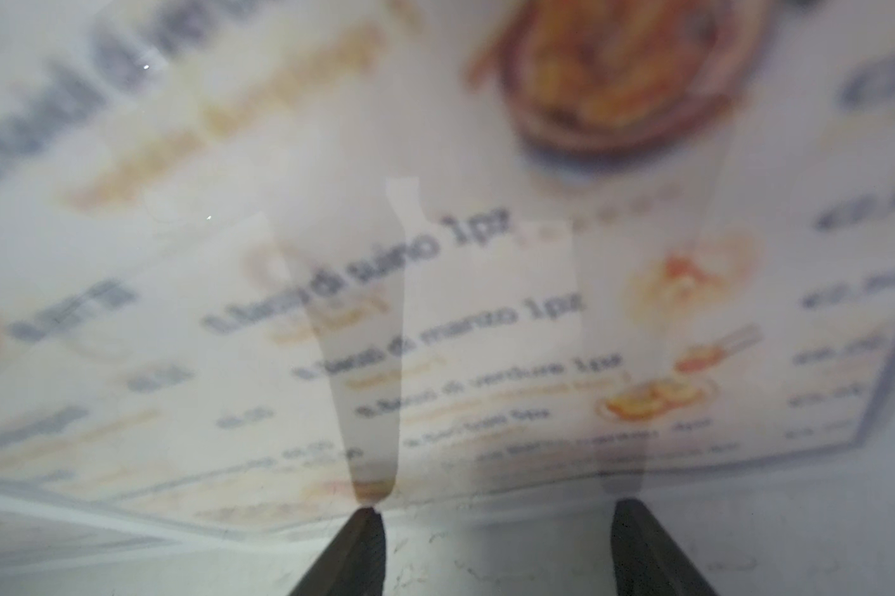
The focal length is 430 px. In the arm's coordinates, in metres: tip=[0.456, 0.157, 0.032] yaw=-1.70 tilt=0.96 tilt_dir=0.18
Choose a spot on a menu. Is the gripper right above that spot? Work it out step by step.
Menu: pixel (407, 209)
Spot straight below the gripper: (522, 523)
Error right in the image ≈ 0.017 m (measured in the arm's xy plane; from this camera angle, the point appears left of the landing spot)
Error up in the image ≈ 0.033 m
Image right, in the arm's axes = (cos(yaw), sin(yaw)) = (cos(-1.70), sin(-1.70)) = (-0.129, -0.992)
Image up, in the arm's axes = (-sin(yaw), cos(yaw)) = (0.992, -0.129)
Move = error right * image right + error up * image up = 0.017 * (-0.129, -0.992) + 0.033 * (0.992, -0.129) = (0.031, -0.021) m
New position = tip + move = (0.456, 0.157) + (0.031, -0.021) = (0.487, 0.136) m
Distance to move = sqrt(0.031^2 + (-0.021)^2) = 0.037 m
Lined up (within 0.02 m)? 0.037 >= 0.02, so no
